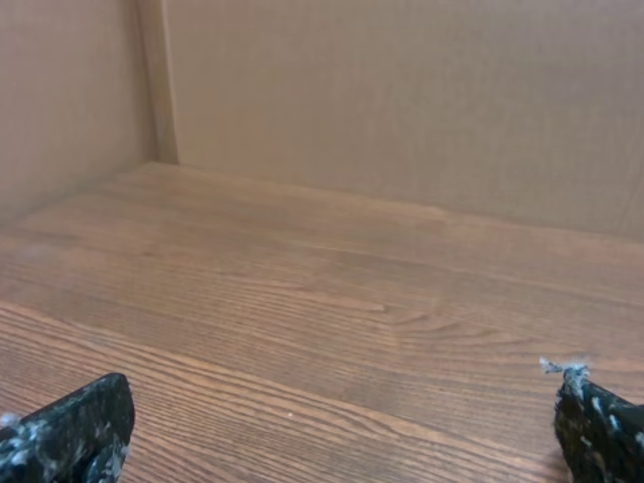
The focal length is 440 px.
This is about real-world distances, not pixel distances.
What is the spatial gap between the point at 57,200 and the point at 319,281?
15.95 inches

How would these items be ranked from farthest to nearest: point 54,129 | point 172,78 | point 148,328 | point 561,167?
1. point 172,78
2. point 54,129
3. point 561,167
4. point 148,328

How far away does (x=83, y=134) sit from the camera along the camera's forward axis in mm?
649

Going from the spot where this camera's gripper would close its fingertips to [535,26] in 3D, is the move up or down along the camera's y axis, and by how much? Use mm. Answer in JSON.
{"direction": "up", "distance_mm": 277}

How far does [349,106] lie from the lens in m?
0.59

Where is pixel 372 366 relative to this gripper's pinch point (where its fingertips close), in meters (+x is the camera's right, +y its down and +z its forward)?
(0.035, 0.064, 0.243)

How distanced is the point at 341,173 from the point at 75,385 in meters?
0.43

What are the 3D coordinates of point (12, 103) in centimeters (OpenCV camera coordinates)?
(-37.6, -16.7, 54.9)

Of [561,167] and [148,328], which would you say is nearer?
[148,328]

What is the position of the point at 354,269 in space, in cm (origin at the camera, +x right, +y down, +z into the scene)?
(3.6, 2.9, 46.2)

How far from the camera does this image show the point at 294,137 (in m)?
0.64

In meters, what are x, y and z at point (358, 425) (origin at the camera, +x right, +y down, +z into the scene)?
(0.025, 0.124, 0.292)

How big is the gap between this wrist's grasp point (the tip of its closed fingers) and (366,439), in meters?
0.21

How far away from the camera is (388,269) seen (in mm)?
463

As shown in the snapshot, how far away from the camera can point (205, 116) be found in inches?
26.84

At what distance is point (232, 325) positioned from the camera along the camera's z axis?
0.38 metres

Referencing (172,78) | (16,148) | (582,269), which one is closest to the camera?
(582,269)

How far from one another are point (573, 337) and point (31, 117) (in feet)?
2.20

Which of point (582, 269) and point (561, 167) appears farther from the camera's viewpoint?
point (561, 167)

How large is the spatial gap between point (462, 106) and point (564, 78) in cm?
11.8

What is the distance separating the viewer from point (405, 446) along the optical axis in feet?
0.91

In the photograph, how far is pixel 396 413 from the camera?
0.985 feet

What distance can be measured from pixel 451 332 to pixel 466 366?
0.138 feet

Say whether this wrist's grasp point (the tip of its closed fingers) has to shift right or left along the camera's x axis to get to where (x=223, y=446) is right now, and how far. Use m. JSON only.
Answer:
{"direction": "left", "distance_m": 0.067}

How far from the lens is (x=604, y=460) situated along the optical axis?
0.247ft

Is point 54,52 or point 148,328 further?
point 54,52

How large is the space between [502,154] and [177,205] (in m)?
0.43
